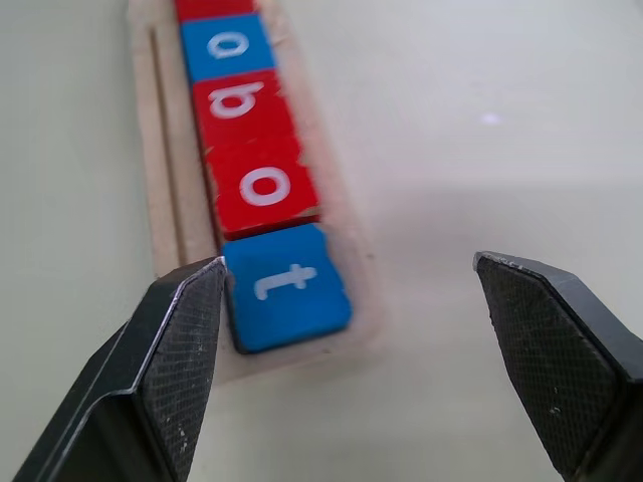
How far should the jaws open to grab the blue block at 288,296? I need it in millimeters. Return JSON. Answer: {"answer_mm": 31}
Estimate the distance between the camera and the blue block at 288,296. I need it in millimeters. Return JSON. Answer: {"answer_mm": 109}
